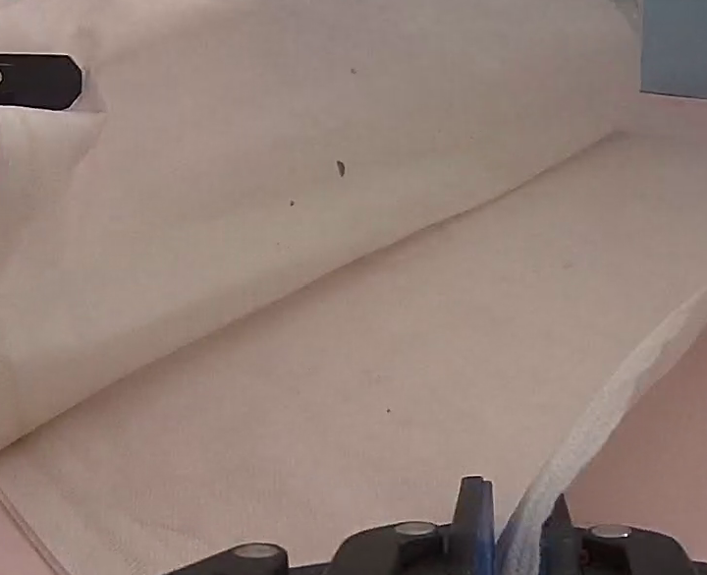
white bag pixel ... (312, 235)
depth reading for the surface at (63, 391) ... 8.6 inches
